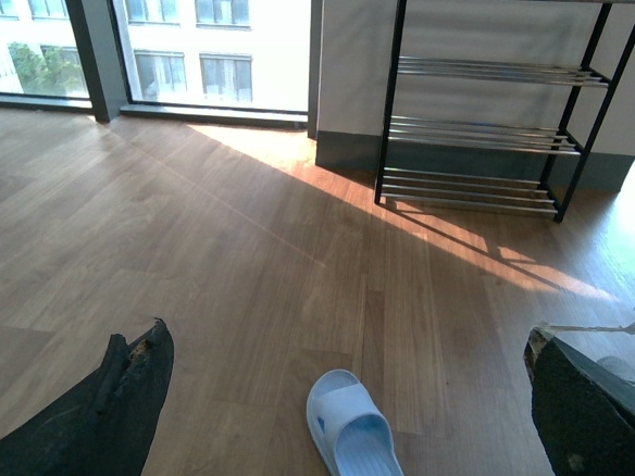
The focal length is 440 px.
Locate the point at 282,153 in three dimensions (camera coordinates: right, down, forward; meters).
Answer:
(-0.119, -0.281, 1.452)

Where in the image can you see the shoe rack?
(493, 100)

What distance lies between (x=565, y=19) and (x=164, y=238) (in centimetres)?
114.8

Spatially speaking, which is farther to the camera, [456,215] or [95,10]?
[95,10]

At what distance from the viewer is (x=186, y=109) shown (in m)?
1.729

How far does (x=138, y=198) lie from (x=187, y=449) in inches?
30.32

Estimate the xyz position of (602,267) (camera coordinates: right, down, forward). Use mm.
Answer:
(632, 66, 968)

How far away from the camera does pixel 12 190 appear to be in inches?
47.13

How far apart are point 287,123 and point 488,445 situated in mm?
1306

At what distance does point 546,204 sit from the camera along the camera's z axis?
1246mm

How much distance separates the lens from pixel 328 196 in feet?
3.971

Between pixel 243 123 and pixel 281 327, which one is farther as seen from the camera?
pixel 243 123

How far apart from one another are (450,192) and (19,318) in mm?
1081

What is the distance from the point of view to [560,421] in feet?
0.282

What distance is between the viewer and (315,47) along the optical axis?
1.431 meters

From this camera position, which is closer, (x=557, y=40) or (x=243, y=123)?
(x=557, y=40)

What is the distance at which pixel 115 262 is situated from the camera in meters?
0.930

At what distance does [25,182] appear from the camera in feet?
4.080
